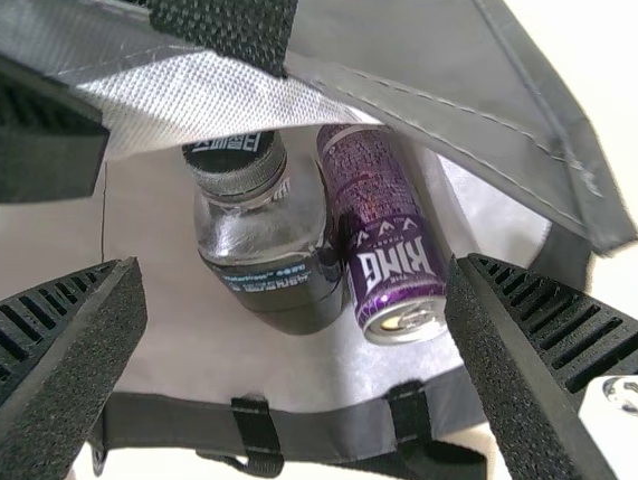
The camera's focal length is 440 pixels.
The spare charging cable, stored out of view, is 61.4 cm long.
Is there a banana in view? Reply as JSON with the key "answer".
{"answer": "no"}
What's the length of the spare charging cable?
The spare charging cable is 61.4 cm long.
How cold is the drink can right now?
Can't tell from a photo.
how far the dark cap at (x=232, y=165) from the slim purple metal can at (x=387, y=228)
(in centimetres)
10.0
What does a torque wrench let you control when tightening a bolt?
The tightening torque.
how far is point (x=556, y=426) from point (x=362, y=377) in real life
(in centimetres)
23.1
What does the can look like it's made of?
It looks like it's made of metal.
